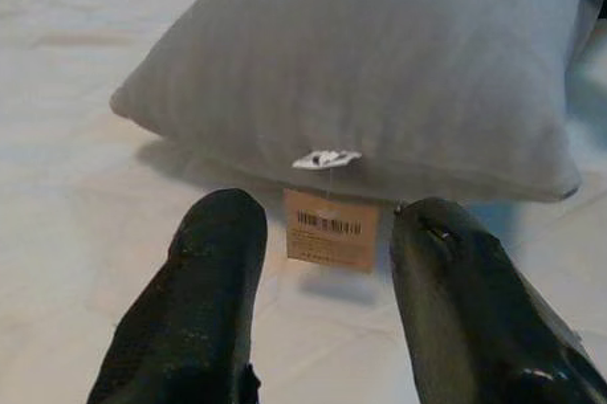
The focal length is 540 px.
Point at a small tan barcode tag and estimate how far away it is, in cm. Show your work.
Position in the image: (333, 229)
Edge pixels: (286, 223), (375, 238)
Size in pixels = √((375 - 286)² + (238 - 223)²) = 90 px
True size ≈ 4.4 cm
Distance = focal length · true size / size in pixels = 540 · 4.4 / 90 = 26.4 cm
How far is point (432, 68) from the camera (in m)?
0.214
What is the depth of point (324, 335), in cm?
28.3
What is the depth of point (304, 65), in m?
0.246
